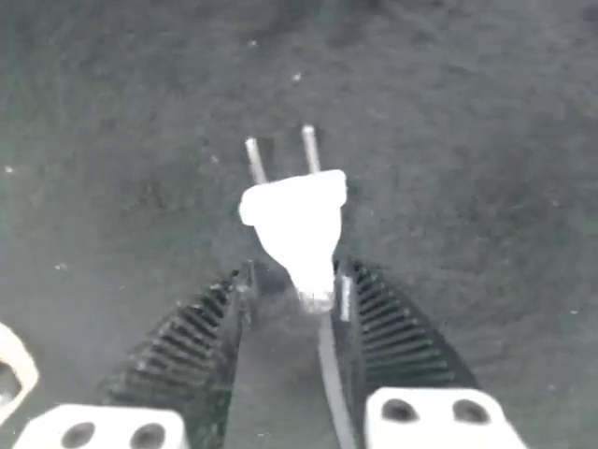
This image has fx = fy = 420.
The distance from the camera to the point at [501, 126] is 96mm.
Looking at the point at [498, 22] and the white two-prong plug seen at [294, 220], the camera sits closer to the point at [498, 22].
The distance from the white two-prong plug seen at [294, 220] to the point at [318, 182] is 11mm.
The image puts the point at [277, 299] at a depth of 124mm.
The point at [504, 302] is at a depth of 118mm.
By my estimate, the point at [244, 354] is 136mm from the camera.
